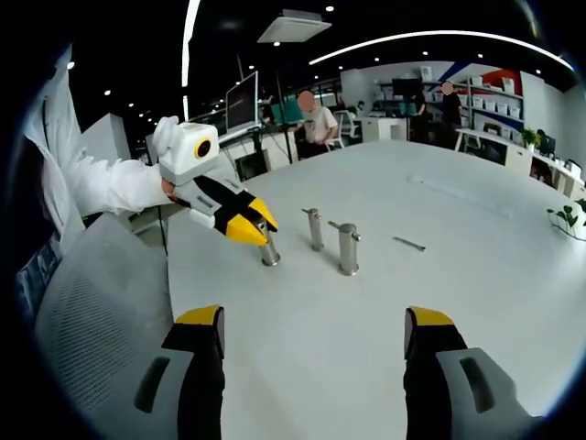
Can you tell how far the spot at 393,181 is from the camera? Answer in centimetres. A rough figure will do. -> Approximately 45 cm.
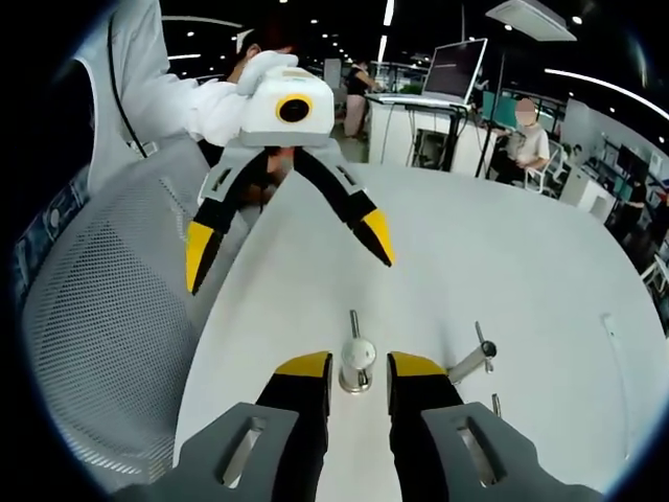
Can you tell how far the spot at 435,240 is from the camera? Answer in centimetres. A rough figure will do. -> Approximately 29 cm.
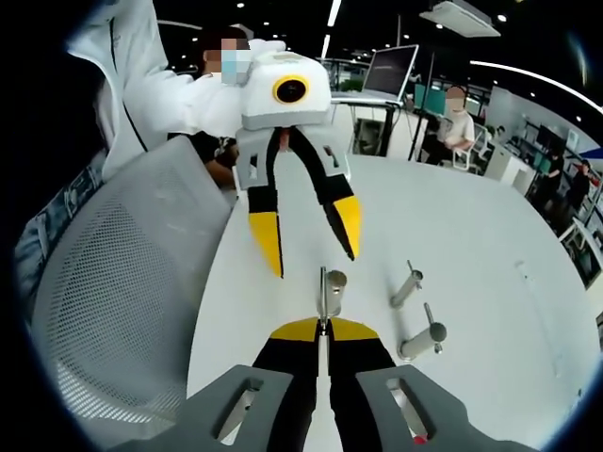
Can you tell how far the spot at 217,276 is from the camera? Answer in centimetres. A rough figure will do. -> Approximately 23 cm.
